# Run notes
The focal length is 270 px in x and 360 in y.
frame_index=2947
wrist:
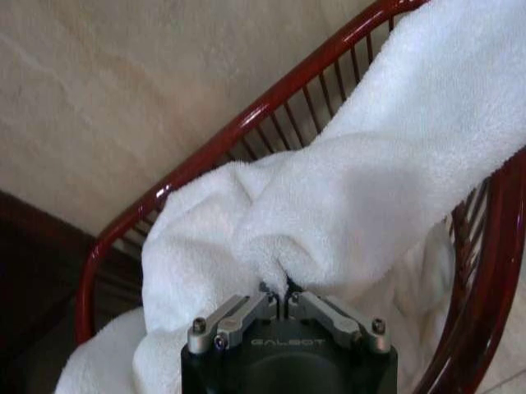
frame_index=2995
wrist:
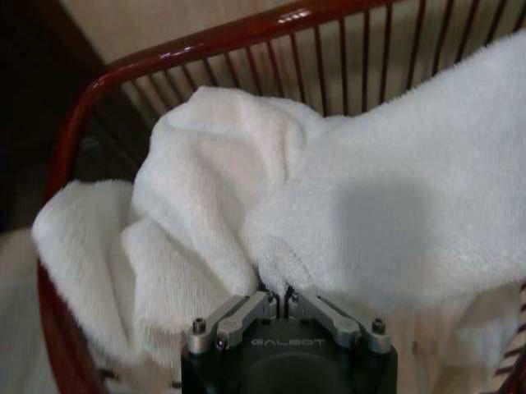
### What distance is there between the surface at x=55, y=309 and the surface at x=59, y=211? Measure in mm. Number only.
48

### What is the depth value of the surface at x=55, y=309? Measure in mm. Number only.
156

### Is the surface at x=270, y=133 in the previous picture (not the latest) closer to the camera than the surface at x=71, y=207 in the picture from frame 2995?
No

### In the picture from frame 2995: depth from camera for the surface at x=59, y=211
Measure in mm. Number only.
174

